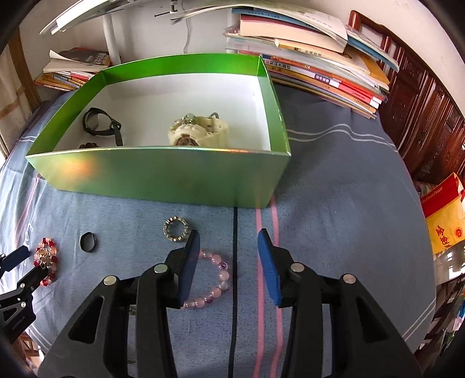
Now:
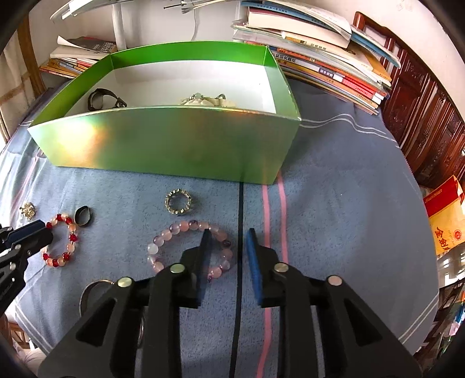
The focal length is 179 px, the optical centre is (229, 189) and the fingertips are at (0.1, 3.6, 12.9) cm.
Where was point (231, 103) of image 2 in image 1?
[224, 123]
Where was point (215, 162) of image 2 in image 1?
[208, 193]
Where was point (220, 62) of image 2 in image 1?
[213, 74]
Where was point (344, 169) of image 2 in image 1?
[339, 185]
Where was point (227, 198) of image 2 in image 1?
[222, 224]
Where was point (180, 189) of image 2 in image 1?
[176, 216]
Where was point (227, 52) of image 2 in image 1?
[220, 64]
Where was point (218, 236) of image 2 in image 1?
[215, 261]
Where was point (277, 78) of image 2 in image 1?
[269, 95]
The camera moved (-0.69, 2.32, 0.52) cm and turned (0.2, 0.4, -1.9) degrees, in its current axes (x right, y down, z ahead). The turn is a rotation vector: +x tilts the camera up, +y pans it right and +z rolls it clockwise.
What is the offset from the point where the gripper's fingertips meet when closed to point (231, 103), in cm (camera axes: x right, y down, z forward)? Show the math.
Same point in image 1: (224, 123)
Lens distortion: too large to triangulate
Estimated depth ≈ 18.0 cm
Right of the camera ≈ 0.2 cm
Down from the camera ≈ -9.3 cm
From the fingertips = (right, down, depth) - fingertips = (0.2, -9.3, 18.0) - (0.1, 3.6, 12.9) = (0.1, -12.9, 5.1) cm
If I closed now, would that point be between the fingertips? no
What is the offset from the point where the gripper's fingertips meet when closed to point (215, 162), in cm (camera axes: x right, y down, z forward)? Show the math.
Same point in image 1: (208, 193)
Lens distortion: small
With the camera's turn undone = (208, 193) rotated by (-0.2, -0.4, 1.9) degrees = (207, 193)
Shift in y = 193 - 162 = 31 px
Pixels from centre = 193 - 189 = 4 px
Depth = (focal length · move down - pixels from centre · move ahead) / shift = (179 · 2.32 - 4 · 0.52) / 31 = (415.28 - 2.08) / 31 = 413.2 / 31 = 13.3 cm
Right of the camera = (x - centre x) · depth / focal length = (215 - 229) · 13.3 / 179 = -1.0 cm
Down from the camera = (y - centre y) · depth / focal length = (162 - 189) · 13.3 / 179 = -2.0 cm
From the fingertips = (right, down, depth) - fingertips = (-1.0, -2.0, 13.3) - (0.1, 3.6, 12.9) = (-1.1, -5.6, 0.4) cm
If I closed now, would that point be between the fingertips? no
